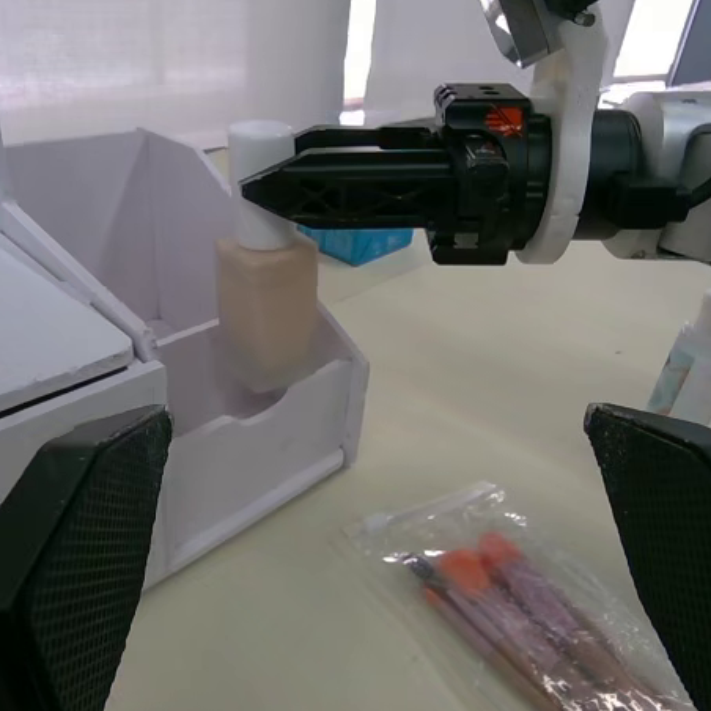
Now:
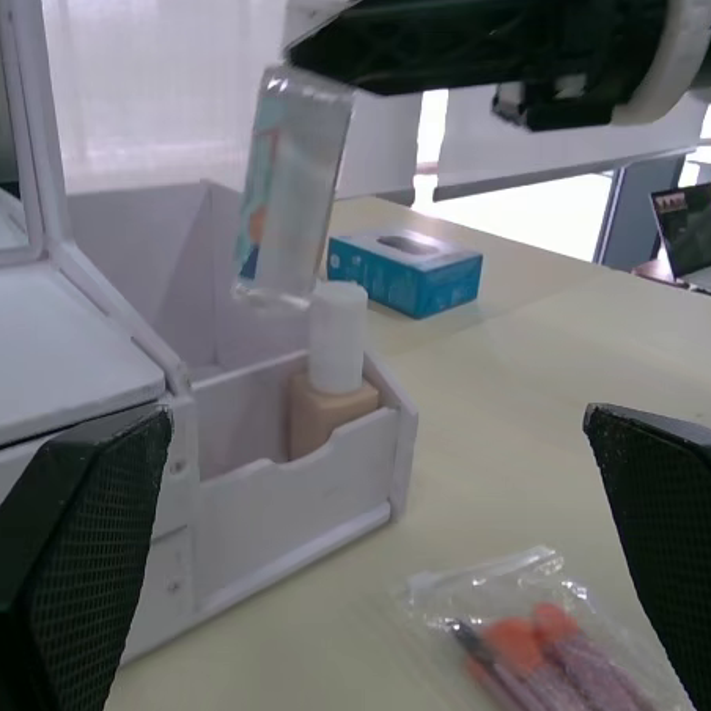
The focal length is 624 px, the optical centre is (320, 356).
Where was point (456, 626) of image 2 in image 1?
[412, 560]
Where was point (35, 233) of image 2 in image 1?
out of view
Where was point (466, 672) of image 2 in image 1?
[423, 600]
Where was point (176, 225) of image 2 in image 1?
[114, 177]
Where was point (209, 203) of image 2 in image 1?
[147, 153]
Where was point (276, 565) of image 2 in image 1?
[240, 515]
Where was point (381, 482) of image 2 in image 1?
[335, 430]
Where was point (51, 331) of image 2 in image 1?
[4, 299]
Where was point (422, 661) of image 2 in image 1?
[383, 593]
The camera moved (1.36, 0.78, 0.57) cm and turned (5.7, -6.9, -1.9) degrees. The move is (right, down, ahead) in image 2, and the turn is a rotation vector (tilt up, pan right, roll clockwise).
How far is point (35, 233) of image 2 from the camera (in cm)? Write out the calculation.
Same point in image 1: out of view, so can't triangulate
Estimated depth ≈ 26.3 cm
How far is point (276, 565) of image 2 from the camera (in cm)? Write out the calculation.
Same point in image 1: (240, 515)
Lens distortion: small
Without the rotation = (240, 515) rotated by (-5.7, 6.9, 1.9) degrees = (308, 580)
Parallax in x = 308 - 276 = 32 px
Pixels from centre = 308 - 320 = -12 px
Depth = (focal length · move right - pixels from centre · move ahead) / parallax = (624 · 1.36 - (-12) · 0.57) / 32 = (848.64 - (-6.84)) / 32 = 855.48 / 32 = 26.7 cm
